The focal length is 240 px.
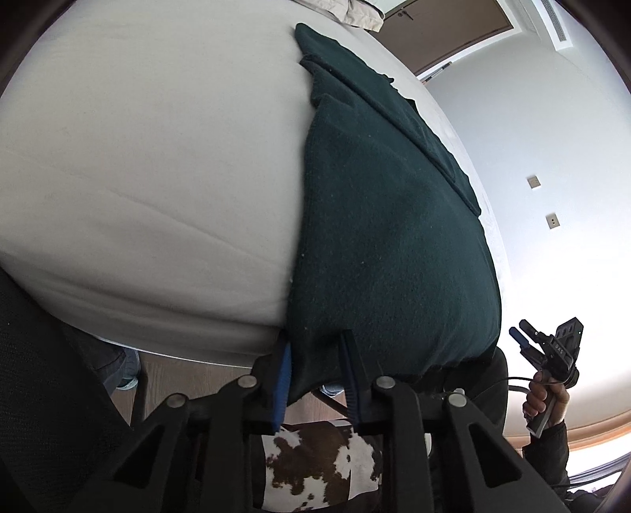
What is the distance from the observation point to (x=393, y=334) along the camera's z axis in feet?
0.46

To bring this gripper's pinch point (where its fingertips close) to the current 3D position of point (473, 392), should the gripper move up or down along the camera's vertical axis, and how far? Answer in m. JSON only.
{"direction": "down", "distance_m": 0.179}

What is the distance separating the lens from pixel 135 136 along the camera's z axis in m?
0.07

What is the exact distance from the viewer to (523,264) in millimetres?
1094

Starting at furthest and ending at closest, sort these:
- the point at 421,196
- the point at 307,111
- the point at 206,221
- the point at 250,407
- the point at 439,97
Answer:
the point at 439,97 → the point at 421,196 → the point at 307,111 → the point at 206,221 → the point at 250,407

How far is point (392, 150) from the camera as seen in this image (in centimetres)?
19.2

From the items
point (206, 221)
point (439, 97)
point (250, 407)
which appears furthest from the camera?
point (439, 97)

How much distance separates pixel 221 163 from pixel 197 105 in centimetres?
4.3

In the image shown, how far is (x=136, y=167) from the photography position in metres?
0.07

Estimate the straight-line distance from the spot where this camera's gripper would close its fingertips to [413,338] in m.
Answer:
0.07

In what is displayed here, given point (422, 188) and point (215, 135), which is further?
point (422, 188)

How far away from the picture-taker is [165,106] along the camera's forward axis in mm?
80

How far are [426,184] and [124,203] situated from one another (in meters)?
0.25

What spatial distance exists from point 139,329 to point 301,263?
0.07m

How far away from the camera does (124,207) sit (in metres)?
0.06

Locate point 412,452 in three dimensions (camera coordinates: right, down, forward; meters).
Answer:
(0.024, 0.045, 0.044)

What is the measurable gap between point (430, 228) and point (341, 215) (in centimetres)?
11.0

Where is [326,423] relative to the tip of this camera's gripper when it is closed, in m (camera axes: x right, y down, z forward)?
(0.009, 0.096, 0.049)

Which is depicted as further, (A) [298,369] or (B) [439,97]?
(B) [439,97]

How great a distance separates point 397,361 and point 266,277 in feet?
0.34

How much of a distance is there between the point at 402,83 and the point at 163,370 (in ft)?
3.28

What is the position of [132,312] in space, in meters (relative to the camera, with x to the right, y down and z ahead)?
(-0.063, 0.014, 0.064)

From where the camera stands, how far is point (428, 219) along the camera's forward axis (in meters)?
0.20

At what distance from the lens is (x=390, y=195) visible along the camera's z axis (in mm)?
163

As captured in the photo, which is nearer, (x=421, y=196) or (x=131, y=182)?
(x=131, y=182)

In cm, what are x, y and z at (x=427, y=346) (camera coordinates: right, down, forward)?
(8.4, 5.6, 16.4)

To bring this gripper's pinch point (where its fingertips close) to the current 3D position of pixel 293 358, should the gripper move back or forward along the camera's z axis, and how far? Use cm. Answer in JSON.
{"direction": "back", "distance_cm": 2.8}
